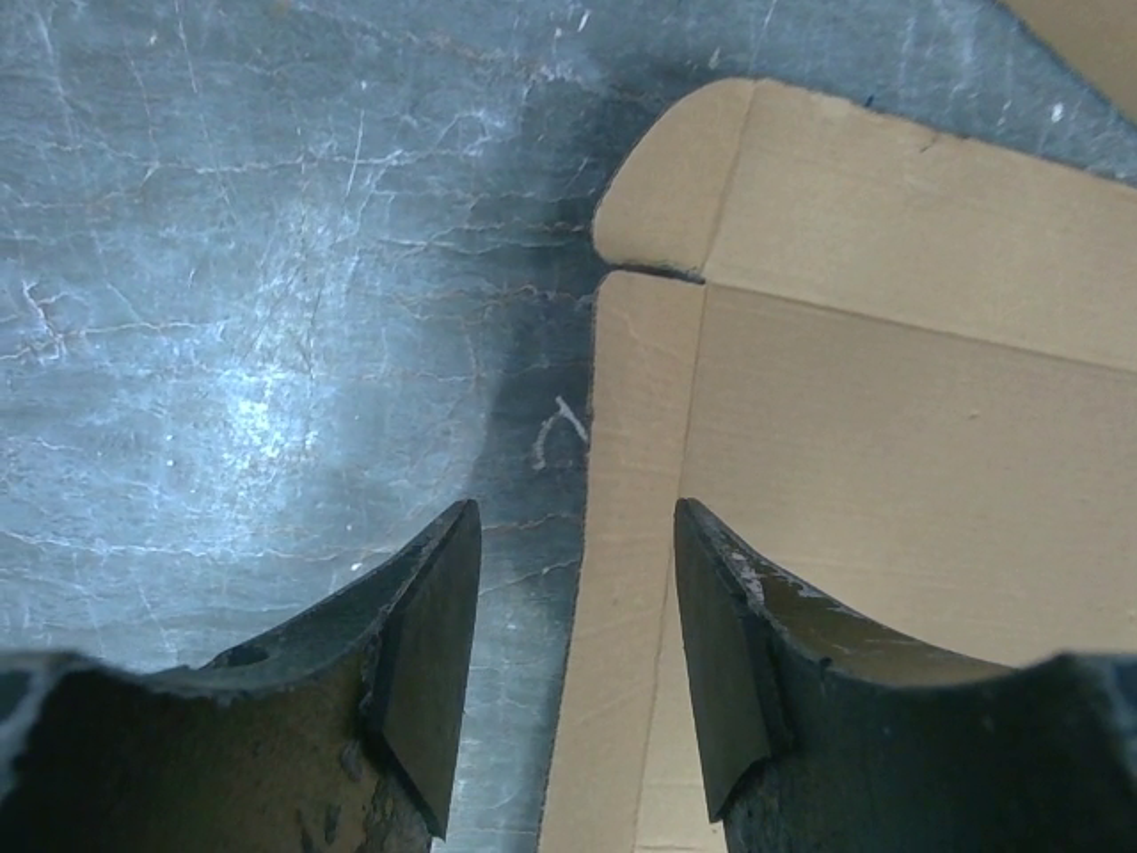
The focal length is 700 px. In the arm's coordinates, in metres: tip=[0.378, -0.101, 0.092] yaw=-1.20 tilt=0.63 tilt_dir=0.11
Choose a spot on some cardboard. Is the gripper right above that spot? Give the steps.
Cardboard: pixel (890, 386)
Spot straight below the gripper: (525, 421)
Gap right in the image ≈ 0.125 m
Gap up in the image ≈ 0.007 m
Image right, in the arm's axes = (cos(yaw), sin(yaw)) = (cos(-1.20), sin(-1.20)) = (0.362, -0.932)
Image up, in the arm's axes = (-sin(yaw), cos(yaw)) = (0.932, 0.362)
Move = gap right × image right + gap up × image up = 0.125 × (0.362, -0.932) + 0.007 × (0.932, 0.362) = (0.052, -0.114) m
New position = tip + move = (0.378, -0.101) + (0.052, -0.114) = (0.430, -0.215) m
Length of the move = √(0.052² + (-0.114)²) = 0.125 m
Lined up (within 0.02 m)? 0.125 ≥ 0.02, so no
